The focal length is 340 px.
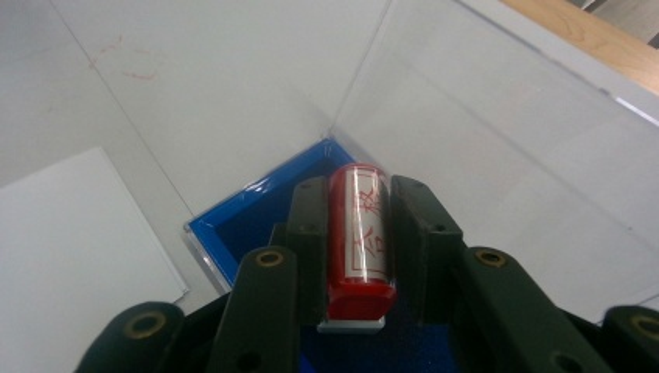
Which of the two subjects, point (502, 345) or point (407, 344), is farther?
point (407, 344)

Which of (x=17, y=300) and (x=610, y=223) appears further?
(x=610, y=223)

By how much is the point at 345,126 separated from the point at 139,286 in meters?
0.14

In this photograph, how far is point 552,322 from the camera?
5.3 cm

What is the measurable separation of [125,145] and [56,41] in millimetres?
111

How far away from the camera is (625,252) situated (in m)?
0.17

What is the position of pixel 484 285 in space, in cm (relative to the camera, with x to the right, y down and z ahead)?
(2.8, 1.8, 6.1)

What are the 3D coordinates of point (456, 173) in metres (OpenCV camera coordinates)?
(0.073, -0.007, 0.194)

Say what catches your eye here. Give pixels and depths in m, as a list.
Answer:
- red stamp (358, 229): 0.091 m
- blue tray (251, 212): 0.155 m

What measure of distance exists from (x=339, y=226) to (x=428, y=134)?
0.440ft

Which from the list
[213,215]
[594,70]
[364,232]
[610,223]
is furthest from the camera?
[594,70]

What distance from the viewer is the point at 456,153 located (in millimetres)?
201

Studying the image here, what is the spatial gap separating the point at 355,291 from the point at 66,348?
13.0 centimetres

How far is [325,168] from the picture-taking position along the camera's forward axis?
0.561ft

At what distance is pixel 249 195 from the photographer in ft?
0.52

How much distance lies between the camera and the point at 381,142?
0.662 ft

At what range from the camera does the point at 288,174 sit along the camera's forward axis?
0.17 meters

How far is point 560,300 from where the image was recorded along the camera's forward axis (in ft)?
0.53
